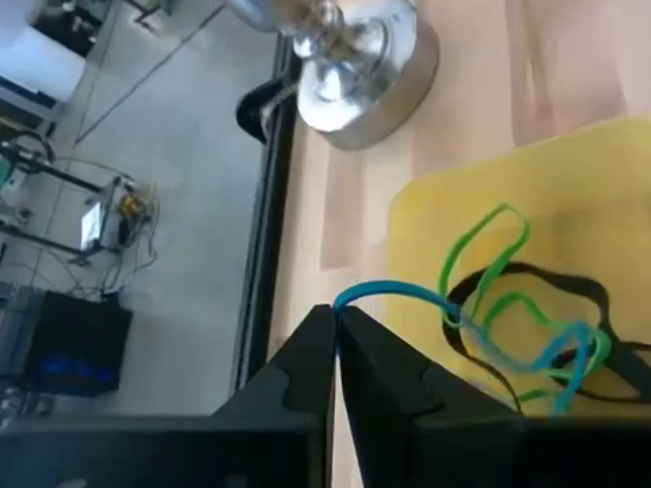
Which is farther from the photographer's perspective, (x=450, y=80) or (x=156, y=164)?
(x=156, y=164)

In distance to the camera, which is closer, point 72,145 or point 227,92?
point 227,92

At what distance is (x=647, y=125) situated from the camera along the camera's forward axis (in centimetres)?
17.9

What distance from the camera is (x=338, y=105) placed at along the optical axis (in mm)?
368

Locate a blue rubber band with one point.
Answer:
[391, 286]

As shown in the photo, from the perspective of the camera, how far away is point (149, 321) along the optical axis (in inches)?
91.38

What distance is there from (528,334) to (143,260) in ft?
8.761

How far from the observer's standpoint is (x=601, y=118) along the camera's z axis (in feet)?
0.840

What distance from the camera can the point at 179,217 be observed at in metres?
2.480

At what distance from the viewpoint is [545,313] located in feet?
0.789

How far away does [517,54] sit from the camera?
0.307 metres

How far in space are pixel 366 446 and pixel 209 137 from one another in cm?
265.9

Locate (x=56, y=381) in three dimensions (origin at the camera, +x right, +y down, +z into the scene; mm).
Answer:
(-1378, 704, 2136)

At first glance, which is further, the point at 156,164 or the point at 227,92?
the point at 156,164

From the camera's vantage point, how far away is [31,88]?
178.29 inches

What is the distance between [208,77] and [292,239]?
2.783m

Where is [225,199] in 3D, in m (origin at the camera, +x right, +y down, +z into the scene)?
(-0.508, -0.223, 2.197)

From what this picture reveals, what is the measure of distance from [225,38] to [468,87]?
9.647 feet
